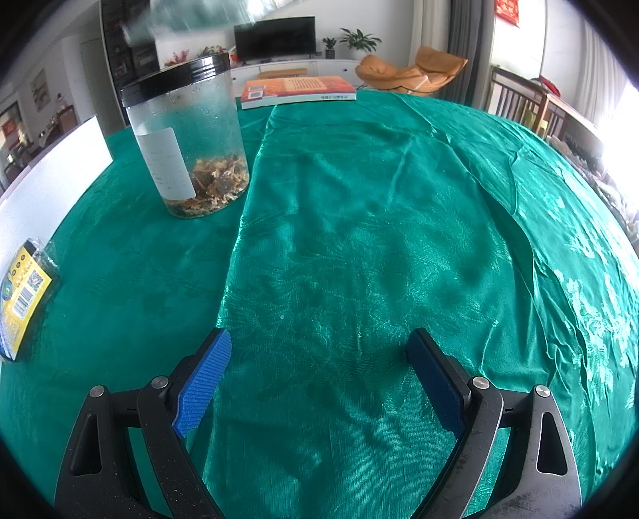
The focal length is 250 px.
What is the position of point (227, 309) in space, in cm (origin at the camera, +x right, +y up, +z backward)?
(-5.0, -2.6, -13.1)

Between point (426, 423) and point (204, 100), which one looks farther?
point (204, 100)

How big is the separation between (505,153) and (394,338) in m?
0.358

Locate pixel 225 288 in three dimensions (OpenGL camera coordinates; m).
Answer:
(-0.054, -0.014, -0.140)

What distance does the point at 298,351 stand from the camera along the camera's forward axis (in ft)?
0.382

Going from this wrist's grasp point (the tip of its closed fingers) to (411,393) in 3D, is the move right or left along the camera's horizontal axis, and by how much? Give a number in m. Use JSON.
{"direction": "right", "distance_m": 0.044}

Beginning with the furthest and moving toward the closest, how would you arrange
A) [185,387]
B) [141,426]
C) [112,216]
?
[112,216] → [185,387] → [141,426]

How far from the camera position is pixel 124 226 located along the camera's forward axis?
18.0 cm

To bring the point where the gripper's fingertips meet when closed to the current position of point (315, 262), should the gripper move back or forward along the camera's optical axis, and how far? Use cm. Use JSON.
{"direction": "forward", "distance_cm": 2.1}

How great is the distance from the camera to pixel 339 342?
11.9cm

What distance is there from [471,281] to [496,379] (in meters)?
0.065

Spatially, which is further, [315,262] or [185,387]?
[315,262]

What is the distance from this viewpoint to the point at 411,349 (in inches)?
4.16

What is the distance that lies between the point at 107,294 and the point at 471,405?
0.724 ft

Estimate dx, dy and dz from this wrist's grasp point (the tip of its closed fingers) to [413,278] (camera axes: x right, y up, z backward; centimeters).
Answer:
(5.7, 2.8, -1.1)

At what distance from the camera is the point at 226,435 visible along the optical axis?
8.9cm

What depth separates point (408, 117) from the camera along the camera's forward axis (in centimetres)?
32.1

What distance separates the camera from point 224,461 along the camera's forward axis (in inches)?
3.15

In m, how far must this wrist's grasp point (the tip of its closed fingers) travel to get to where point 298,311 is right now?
0.016

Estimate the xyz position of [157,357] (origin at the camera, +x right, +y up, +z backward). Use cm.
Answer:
(-8.9, -5.2, -11.1)

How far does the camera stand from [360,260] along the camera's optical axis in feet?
0.492

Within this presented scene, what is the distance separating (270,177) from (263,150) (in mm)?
61

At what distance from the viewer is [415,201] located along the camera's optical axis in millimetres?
184

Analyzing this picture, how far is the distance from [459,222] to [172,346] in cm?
21.4

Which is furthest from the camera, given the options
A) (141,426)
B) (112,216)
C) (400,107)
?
(400,107)

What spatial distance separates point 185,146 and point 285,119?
0.215m

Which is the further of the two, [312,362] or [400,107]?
[400,107]
